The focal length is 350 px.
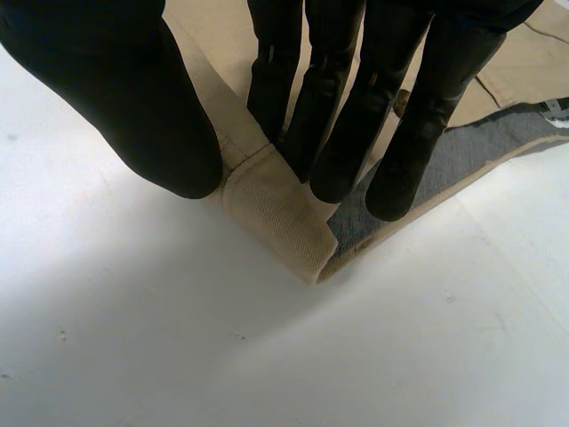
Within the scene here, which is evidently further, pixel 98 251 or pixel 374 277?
pixel 374 277

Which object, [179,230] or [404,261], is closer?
[179,230]

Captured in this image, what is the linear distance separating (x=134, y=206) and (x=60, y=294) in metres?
0.04

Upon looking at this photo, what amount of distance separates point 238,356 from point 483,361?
0.10 metres

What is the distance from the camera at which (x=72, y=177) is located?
12.4cm

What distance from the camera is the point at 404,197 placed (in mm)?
112

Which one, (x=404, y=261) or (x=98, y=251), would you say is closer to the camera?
(x=98, y=251)

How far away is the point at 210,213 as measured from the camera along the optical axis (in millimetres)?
133

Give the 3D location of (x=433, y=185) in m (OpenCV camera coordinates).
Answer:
(0.079, -0.013, 0.183)

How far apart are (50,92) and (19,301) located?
8.3cm

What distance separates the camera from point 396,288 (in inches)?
5.71

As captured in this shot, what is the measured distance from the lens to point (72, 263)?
0.364ft

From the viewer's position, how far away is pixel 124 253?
117mm

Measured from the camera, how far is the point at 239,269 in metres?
0.13

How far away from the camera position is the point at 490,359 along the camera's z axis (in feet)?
0.47

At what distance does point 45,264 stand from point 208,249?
51 millimetres

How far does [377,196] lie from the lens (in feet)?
0.38

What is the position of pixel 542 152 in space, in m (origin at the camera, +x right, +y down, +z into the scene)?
(0.184, -0.041, 0.245)

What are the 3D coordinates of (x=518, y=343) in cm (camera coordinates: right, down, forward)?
(10.4, 5.8, 15.2)

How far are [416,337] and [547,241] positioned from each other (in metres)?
0.12

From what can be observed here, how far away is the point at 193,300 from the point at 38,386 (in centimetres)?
4.6

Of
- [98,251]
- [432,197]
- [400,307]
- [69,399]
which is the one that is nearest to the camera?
[69,399]

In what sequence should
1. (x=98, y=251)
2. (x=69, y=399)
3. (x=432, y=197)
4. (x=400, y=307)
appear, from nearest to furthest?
(x=69, y=399), (x=98, y=251), (x=400, y=307), (x=432, y=197)
